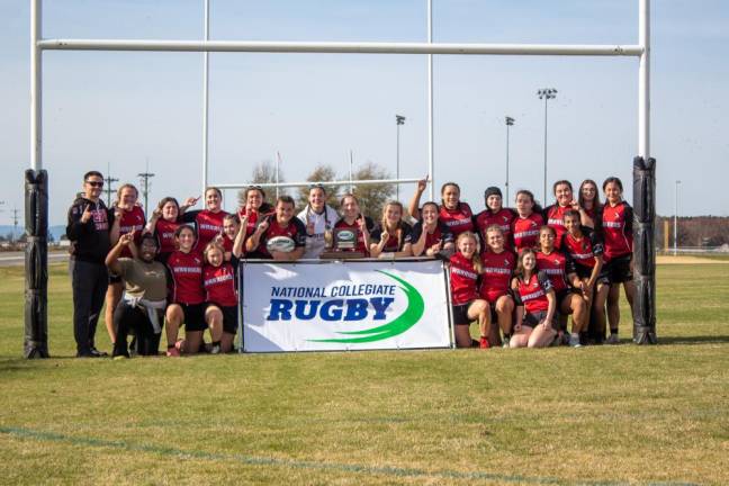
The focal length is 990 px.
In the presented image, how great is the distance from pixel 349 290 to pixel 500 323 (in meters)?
1.58

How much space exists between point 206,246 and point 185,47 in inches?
83.3

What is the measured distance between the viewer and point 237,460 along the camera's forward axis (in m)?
5.14

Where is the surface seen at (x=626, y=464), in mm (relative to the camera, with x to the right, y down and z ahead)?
(1303, 1101, 4957)

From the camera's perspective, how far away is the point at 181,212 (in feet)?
34.0

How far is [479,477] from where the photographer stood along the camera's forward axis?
4.73 meters

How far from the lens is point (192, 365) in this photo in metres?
8.91

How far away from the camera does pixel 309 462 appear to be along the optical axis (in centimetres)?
508

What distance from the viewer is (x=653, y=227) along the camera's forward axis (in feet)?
33.1

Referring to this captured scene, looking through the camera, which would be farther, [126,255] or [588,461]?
[126,255]

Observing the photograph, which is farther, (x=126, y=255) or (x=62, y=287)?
(x=62, y=287)

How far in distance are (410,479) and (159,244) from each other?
5.94m

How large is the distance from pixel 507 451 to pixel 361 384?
2.54 meters

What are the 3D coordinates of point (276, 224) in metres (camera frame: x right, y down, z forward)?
(-0.93, -0.19, 10.42)

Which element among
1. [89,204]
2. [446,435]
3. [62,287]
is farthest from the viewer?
[62,287]

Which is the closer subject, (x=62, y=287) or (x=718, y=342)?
(x=718, y=342)

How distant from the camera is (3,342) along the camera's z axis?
1209 centimetres

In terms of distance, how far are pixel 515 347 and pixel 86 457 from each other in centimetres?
547

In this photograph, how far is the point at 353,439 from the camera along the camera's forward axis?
18.5 feet

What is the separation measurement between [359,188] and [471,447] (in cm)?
5158

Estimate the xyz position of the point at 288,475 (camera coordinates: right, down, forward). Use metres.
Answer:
(-0.37, 1.13, 4.83)

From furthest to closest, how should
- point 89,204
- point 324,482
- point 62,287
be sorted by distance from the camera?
point 62,287 → point 89,204 → point 324,482

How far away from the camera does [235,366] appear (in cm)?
884
